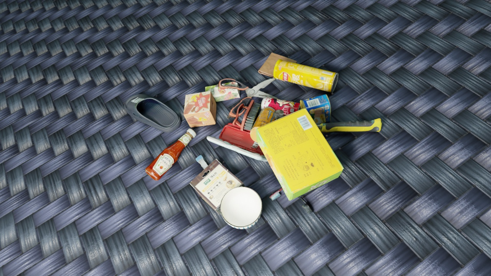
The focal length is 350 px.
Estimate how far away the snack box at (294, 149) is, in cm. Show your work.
Edge pixels: (280, 118), (317, 188)
True size parallel to the image plane: about 21.6 cm
Size in pixels = sqrt((317 - 280)^2 + (188 - 118)^2) = 79 px
Distance from the camera = focal length * true size / size in pixels = 350 * 21.6 / 79 = 95.7 cm
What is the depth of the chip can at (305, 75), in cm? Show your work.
Edge pixels: (273, 68), (336, 83)
True size parallel to the image plane: about 22.3 cm
Size in pixels = sqrt((336 - 273)^2 + (83 - 68)^2) = 65 px
Distance from the camera = focal length * true size / size in pixels = 350 * 22.3 / 65 = 120.1 cm
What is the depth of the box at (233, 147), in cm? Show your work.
Edge pixels: (206, 137), (266, 160)
True size parallel to the image plane: about 20.5 cm
Size in pixels = sqrt((266 - 206)^2 + (160 - 137)^2) = 64 px
Distance from the camera = focal length * true size / size in pixels = 350 * 20.5 / 64 = 112.1 cm
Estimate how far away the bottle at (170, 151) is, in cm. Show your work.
Edge pixels: (194, 131), (150, 176)
True size parallel to the image plane: about 21.1 cm
Size in pixels = sqrt((194 - 150)^2 + (176 - 131)^2) = 63 px
Distance from the camera = focal length * true size / size in pixels = 350 * 21.1 / 63 = 117.2 cm
